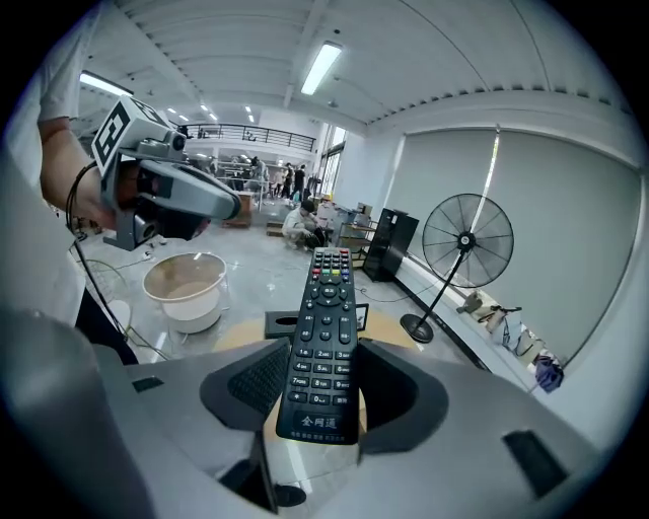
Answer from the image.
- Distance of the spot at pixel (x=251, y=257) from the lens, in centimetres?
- 208.5 cm.
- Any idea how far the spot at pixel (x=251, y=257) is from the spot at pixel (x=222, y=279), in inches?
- 48.4 in.
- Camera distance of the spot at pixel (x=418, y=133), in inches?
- 76.4 in.
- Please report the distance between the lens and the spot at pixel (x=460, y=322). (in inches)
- 51.8 in.
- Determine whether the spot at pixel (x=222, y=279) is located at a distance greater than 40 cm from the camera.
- Yes.
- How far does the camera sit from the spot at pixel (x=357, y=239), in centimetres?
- 242.5 cm.
